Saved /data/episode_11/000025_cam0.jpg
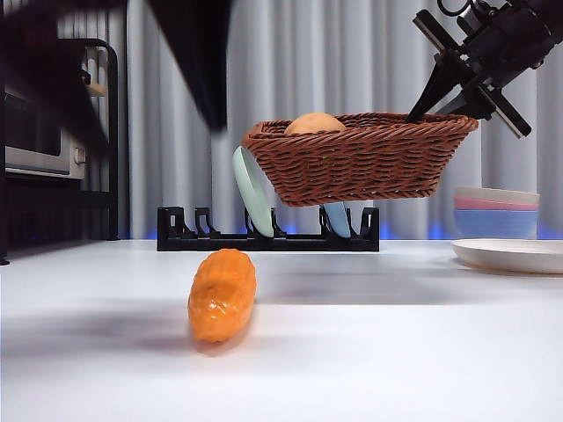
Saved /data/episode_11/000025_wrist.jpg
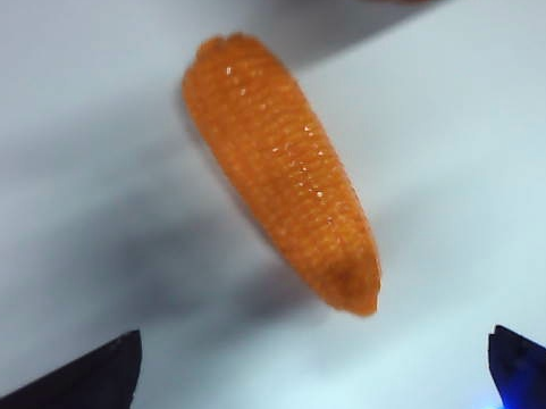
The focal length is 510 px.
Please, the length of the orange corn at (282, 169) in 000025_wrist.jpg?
14.1 centimeters.
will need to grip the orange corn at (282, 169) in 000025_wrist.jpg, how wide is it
4.5 centimeters.
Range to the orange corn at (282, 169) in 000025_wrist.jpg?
21.4 centimeters.
